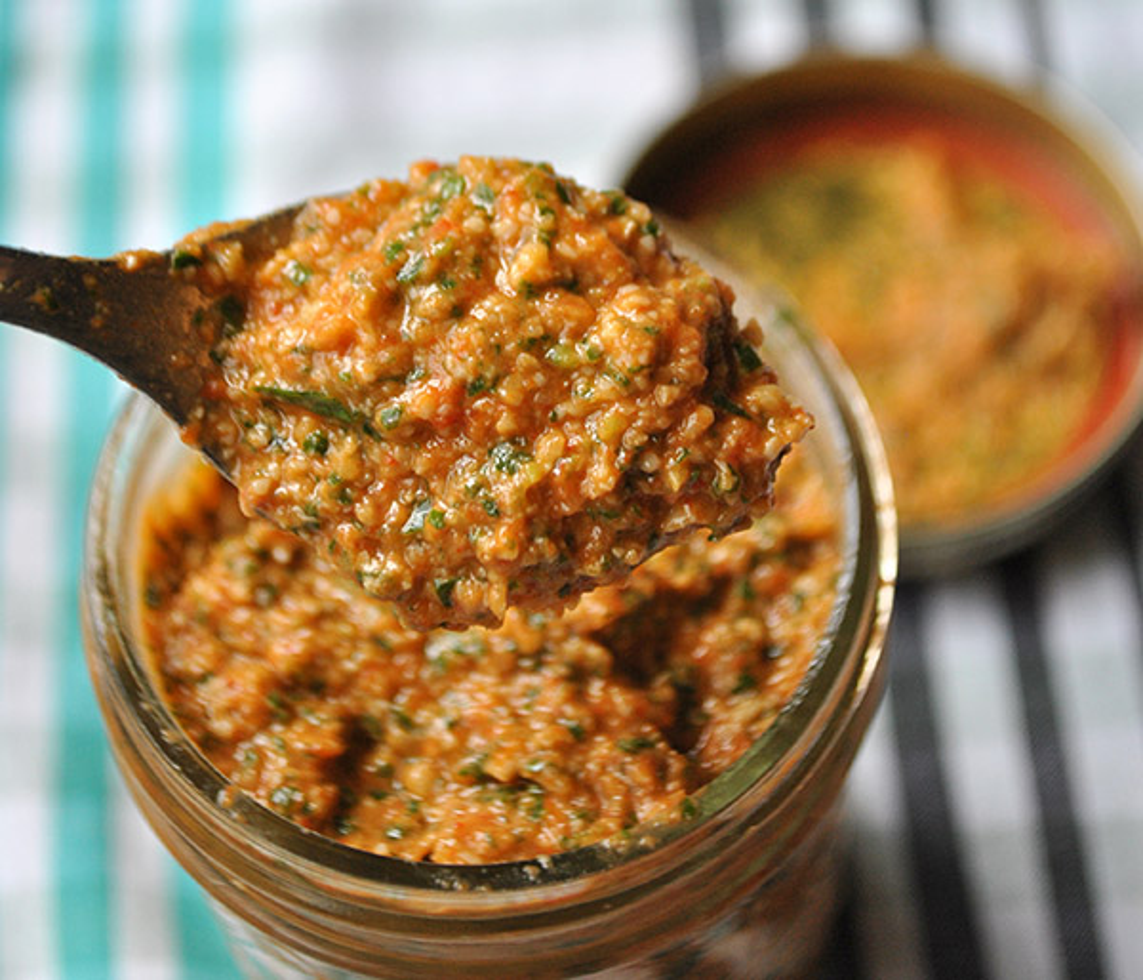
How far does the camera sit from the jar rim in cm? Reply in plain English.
The jar rim sits about 20.3 cm away.
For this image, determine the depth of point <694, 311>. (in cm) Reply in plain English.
It's roughly 20.1 cm from the lens.
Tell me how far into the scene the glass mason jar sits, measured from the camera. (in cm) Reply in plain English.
I'd say 20.3 cm.
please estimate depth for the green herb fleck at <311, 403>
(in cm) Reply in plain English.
About 20.5 cm.
